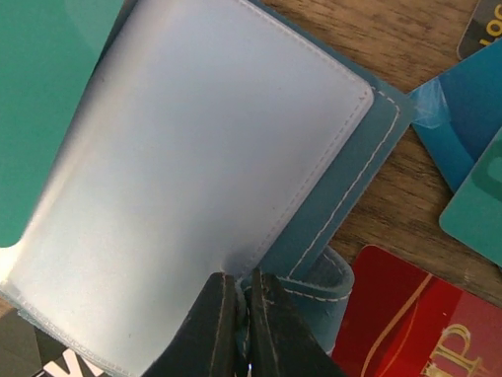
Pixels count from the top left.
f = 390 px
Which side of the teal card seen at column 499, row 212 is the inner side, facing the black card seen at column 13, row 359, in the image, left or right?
left
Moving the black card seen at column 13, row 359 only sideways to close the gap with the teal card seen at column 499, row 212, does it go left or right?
right
